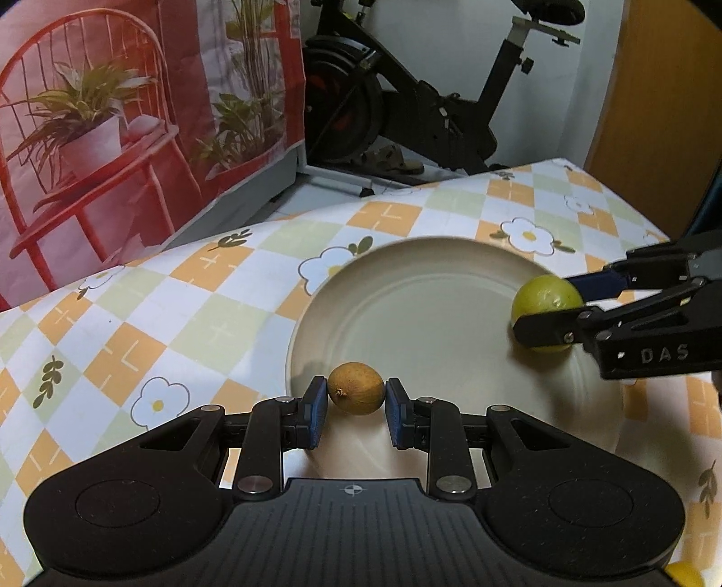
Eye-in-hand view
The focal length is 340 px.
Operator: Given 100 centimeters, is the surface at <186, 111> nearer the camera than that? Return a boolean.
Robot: True
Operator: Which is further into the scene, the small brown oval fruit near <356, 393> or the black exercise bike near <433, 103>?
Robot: The black exercise bike.
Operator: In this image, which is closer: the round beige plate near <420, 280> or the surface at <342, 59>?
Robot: The round beige plate near <420, 280>.
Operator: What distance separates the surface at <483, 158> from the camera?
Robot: Approximately 99.1 centimeters.
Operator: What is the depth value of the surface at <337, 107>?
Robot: Approximately 102.8 centimeters.
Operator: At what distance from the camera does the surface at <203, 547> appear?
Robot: Approximately 4.1 centimeters.
